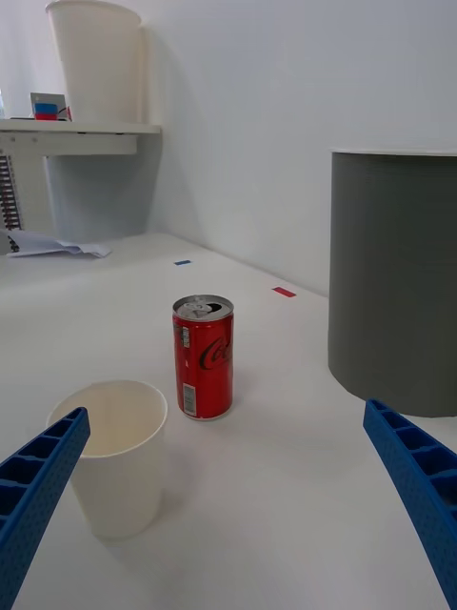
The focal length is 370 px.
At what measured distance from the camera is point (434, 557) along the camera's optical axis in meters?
0.096

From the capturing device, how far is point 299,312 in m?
0.556

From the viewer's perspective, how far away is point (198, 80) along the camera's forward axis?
76.5 cm

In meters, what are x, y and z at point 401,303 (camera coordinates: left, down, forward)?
(-0.145, -0.002, 0.310)

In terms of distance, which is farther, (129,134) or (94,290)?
(129,134)

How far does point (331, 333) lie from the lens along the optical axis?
39.9 centimetres

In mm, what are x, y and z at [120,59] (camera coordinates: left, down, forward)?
(248, -573, 860)

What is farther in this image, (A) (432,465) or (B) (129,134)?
(B) (129,134)

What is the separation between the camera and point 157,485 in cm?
23.8

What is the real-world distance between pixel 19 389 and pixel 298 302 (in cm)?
39.5

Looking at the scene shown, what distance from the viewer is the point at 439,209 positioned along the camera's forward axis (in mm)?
262

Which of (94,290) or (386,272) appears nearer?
(386,272)

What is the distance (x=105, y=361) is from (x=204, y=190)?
0.528 meters

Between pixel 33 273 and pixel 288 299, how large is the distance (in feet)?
1.583

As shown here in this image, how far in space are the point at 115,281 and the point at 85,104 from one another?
500mm

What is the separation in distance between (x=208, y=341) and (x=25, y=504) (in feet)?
0.694

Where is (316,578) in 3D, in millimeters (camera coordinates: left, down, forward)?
(-53, 160, 218)

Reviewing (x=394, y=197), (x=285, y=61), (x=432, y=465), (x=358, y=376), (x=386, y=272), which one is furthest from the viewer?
(x=285, y=61)

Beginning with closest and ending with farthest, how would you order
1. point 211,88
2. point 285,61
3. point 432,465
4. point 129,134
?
point 432,465 → point 285,61 → point 211,88 → point 129,134

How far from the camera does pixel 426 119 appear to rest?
1.387 ft

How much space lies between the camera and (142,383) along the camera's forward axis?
9.99 inches

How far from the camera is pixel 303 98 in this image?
0.564 metres

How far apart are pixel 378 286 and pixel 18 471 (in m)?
0.287
